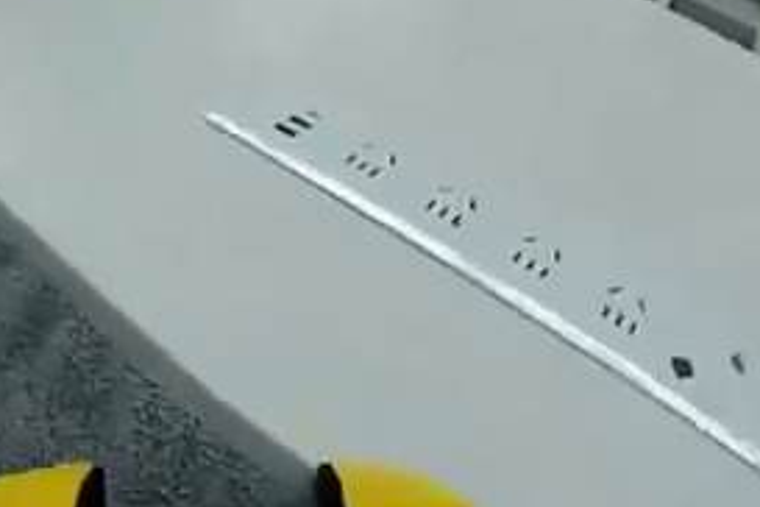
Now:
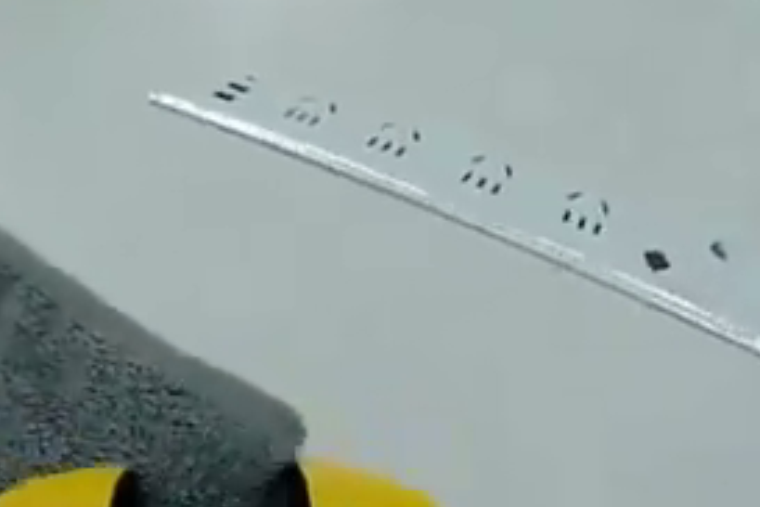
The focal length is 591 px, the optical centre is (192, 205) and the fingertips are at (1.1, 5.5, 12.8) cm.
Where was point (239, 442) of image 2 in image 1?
out of view
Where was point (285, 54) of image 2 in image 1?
[331, 82]
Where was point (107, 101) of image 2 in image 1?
[152, 110]
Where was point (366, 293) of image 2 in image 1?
[408, 366]
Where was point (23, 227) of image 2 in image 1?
[75, 250]
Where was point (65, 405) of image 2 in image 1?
[110, 449]
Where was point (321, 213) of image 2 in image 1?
[366, 269]
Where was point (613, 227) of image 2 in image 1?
[647, 328]
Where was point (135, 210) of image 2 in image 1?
[184, 242]
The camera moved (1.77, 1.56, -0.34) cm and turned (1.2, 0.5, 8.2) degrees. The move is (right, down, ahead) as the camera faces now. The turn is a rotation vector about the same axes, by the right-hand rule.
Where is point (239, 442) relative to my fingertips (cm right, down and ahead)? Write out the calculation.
Same point in image 1: out of view, so can't triangulate
Depth by eye ≈ 13.1 cm
Right of the camera ≈ 1.1 cm
Down from the camera ≈ 5.6 cm
Offset = (right, down, depth) - fingertips = (1.1, 5.6, 13.1) - (1.1, 5.5, 12.8) = (0.0, 0.1, 0.3) cm
Is that point where the fingertips would close? yes
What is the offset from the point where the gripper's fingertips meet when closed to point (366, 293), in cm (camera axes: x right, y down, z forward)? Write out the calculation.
Same point in image 1: (408, 366)
Lens distortion: too large to triangulate
Depth by eye ≈ 16.8 cm
Right of the camera ≈ 5.1 cm
Down from the camera ≈ 2.6 cm
Offset = (right, down, depth) - fingertips = (5.1, 2.6, 16.8) - (1.1, 5.5, 12.8) = (4.0, -2.9, 4.0) cm
Is that point where the fingertips would close? no
